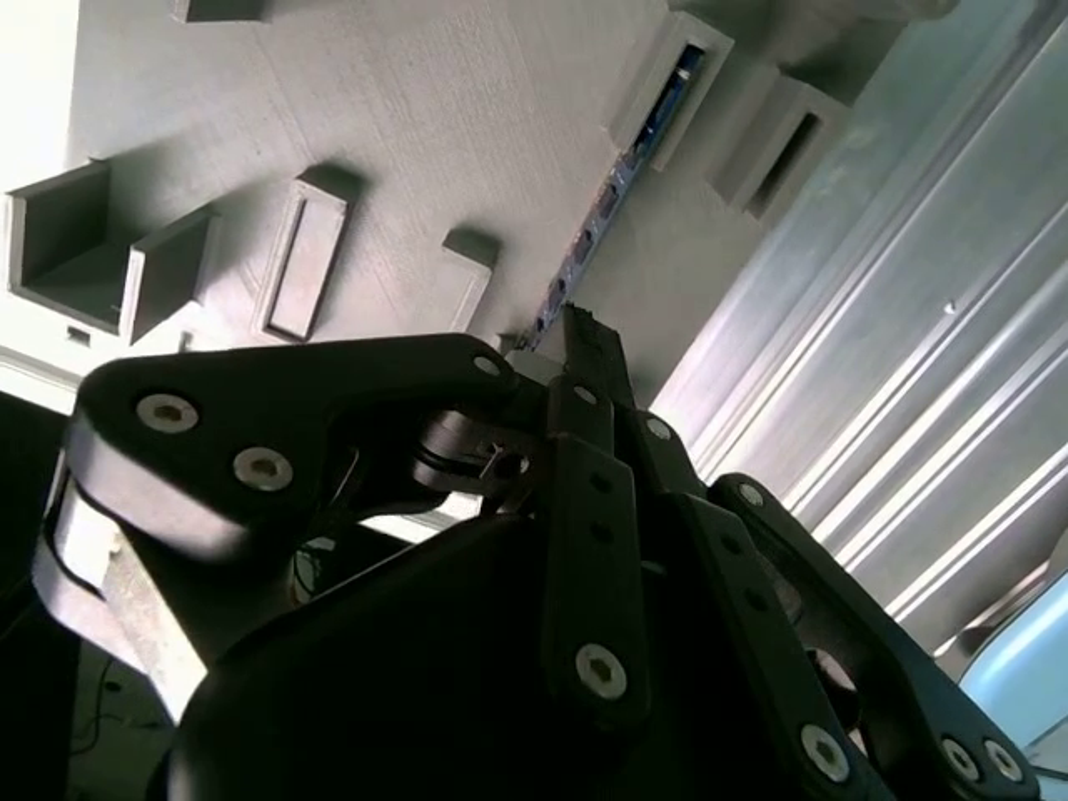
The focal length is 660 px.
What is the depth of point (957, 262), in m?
0.215
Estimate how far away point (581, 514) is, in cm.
8.8
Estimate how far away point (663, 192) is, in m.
0.202
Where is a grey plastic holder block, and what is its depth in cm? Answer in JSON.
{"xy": [324, 196], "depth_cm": 19.4}
